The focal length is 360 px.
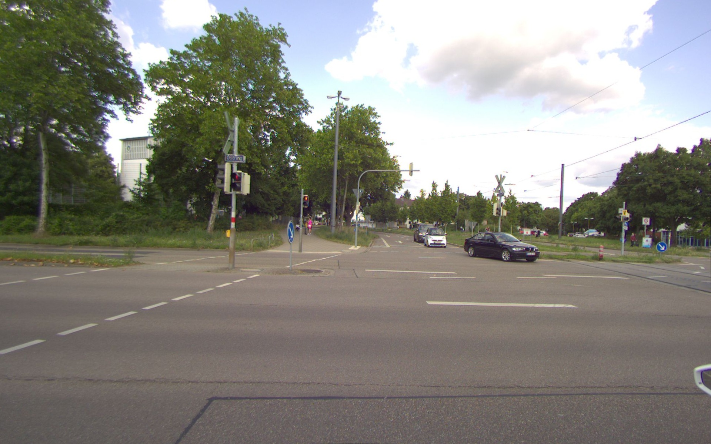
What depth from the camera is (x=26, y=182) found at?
22624mm

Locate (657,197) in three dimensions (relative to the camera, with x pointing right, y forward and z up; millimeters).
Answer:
(38211, 46638, 3312)

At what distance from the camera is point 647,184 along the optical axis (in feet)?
142

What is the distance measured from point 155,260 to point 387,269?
743cm

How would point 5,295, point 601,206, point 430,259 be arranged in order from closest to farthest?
point 5,295
point 430,259
point 601,206

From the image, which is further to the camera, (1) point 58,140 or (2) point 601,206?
(2) point 601,206

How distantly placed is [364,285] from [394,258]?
7.52 metres

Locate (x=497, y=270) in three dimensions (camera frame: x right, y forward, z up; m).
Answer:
(4.70, 12.26, -1.47)

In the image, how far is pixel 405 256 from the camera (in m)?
16.8

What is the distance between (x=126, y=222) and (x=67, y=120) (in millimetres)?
6741

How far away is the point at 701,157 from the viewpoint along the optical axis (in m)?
42.8

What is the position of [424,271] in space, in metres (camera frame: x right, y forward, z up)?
(2.04, 11.26, -1.39)

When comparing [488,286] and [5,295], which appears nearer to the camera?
[5,295]

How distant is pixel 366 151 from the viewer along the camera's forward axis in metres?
34.7

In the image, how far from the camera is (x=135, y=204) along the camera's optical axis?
2903 centimetres

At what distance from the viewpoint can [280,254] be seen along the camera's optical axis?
1595cm

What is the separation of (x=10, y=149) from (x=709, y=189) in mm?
63752

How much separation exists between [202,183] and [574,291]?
88.6 ft

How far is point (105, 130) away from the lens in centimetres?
3118

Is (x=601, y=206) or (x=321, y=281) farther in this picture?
(x=601, y=206)

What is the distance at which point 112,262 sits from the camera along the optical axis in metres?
10.3

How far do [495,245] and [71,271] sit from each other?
16804 mm

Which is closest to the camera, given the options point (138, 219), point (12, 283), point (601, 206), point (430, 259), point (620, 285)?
point (12, 283)
